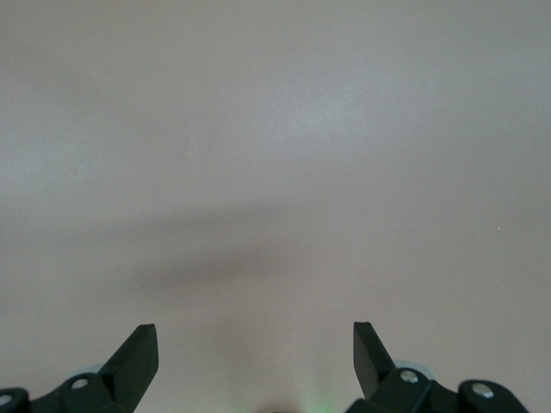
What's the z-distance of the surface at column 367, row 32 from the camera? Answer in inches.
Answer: around 22.7 inches
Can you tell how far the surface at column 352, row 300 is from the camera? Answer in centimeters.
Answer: around 65.7 centimeters
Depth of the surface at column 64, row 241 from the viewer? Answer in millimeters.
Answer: around 643 millimeters
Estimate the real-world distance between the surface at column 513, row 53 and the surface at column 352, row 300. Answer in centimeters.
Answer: around 53.1 centimeters
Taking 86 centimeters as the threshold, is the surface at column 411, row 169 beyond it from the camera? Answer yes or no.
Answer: no
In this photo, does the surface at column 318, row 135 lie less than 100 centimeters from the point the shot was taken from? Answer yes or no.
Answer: yes
